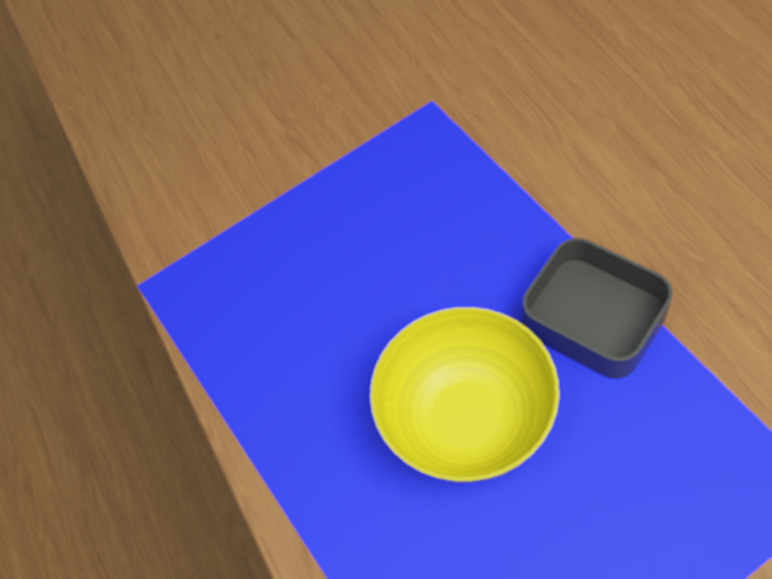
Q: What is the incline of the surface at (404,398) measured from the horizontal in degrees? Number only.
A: 46
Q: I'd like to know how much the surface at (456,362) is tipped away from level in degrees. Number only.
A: 38
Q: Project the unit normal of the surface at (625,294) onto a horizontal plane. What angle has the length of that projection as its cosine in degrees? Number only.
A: 90
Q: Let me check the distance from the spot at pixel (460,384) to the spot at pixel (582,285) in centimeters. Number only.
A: 15.2
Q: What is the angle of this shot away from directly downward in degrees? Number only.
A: 31
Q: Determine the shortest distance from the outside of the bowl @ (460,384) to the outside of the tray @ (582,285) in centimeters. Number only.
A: 2.2
